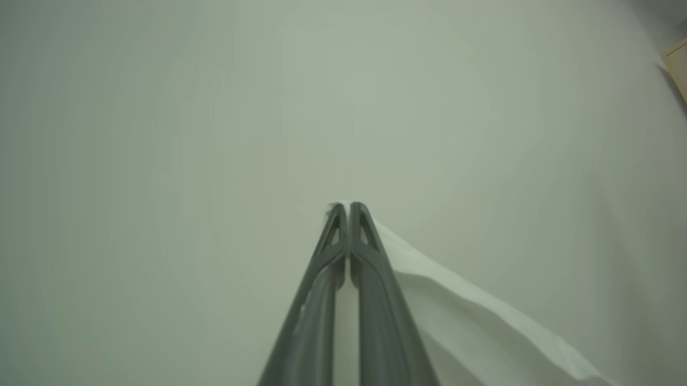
Input: What is the true 3D distance from the spot at x=266, y=117 to the spot at x=202, y=39? Roughly is fine.
Output: 16 centimeters
Input: How much distance separates the camera from the spot at x=270, y=106? Roughly is fine.
Output: 44 centimeters
Input: Find the depth of the spot at x=273, y=118. Roughly is fine.
Output: 44 centimeters
Input: Now find how far the spot at x=268, y=108 is from the spot at x=273, y=118. Roughly is fine.
Output: 2 centimeters
